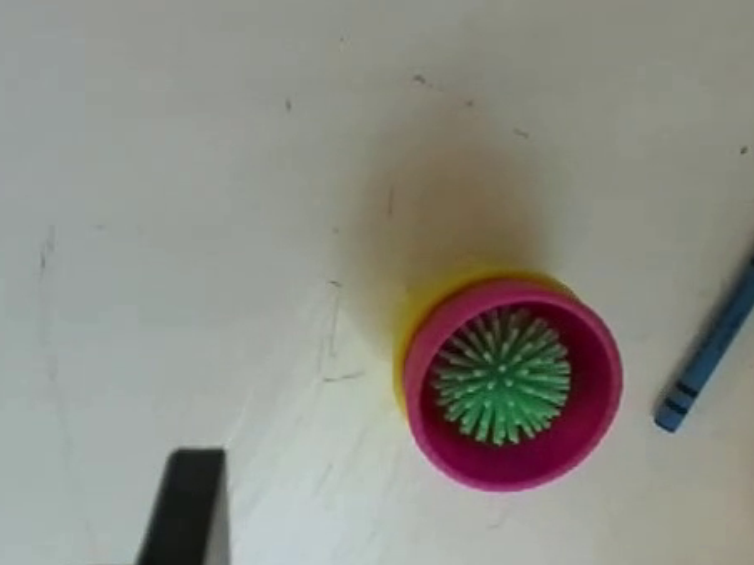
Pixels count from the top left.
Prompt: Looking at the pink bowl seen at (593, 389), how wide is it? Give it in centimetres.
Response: approx. 6.1 cm

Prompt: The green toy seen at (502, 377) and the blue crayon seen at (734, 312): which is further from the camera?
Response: the blue crayon

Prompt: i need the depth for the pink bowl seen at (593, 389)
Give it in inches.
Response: approx. 13.2 in

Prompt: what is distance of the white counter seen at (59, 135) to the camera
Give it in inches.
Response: approx. 13.3 in

